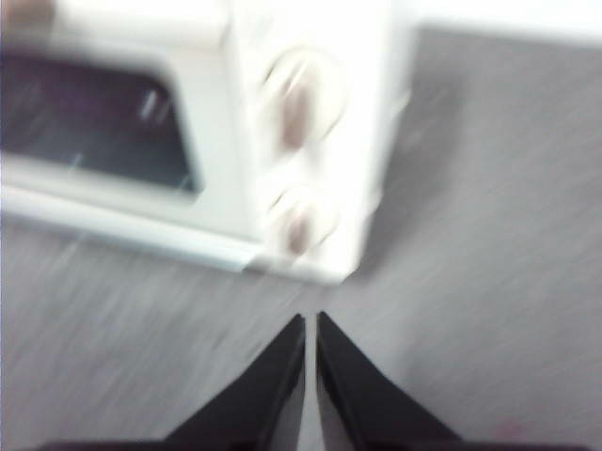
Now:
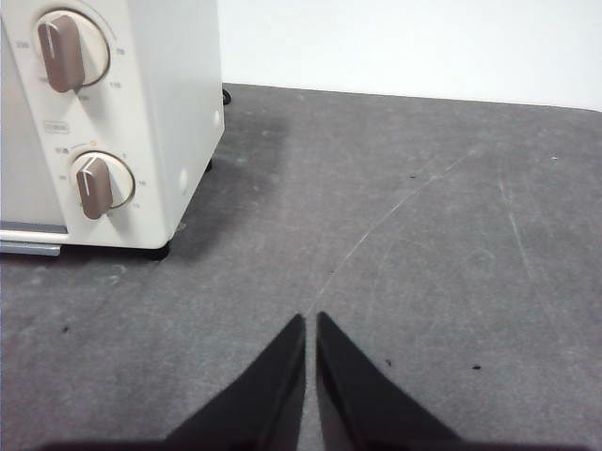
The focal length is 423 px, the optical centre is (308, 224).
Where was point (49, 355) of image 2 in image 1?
hidden
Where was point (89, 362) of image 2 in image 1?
hidden
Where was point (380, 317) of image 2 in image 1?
[583, 388]
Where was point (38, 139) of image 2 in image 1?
[249, 171]
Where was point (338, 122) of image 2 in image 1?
[528, 84]
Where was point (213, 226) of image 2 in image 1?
[388, 232]
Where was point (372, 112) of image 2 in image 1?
[573, 68]
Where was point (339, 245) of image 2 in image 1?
[533, 277]
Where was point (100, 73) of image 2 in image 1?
[328, 125]
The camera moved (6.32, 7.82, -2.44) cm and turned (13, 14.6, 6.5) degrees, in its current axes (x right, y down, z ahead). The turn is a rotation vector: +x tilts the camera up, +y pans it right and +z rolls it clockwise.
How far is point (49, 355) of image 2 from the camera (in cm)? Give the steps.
In image 1: hidden, so can't triangulate
Depth by eye: about 24.2 cm
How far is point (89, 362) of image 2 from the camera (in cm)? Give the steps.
In image 1: hidden, so can't triangulate
Depth by eye: about 24.1 cm
